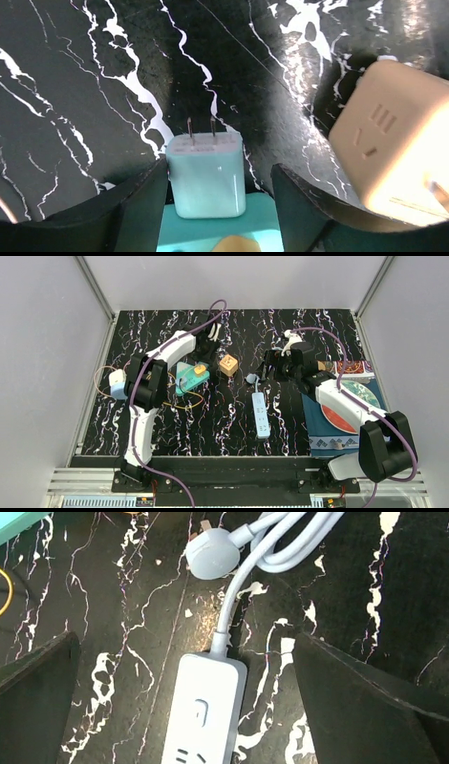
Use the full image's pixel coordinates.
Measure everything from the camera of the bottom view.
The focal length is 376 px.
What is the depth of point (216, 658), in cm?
25.3
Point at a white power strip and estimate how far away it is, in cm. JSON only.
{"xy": [200, 741], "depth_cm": 25.1}
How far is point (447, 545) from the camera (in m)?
0.222
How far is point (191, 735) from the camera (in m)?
0.254
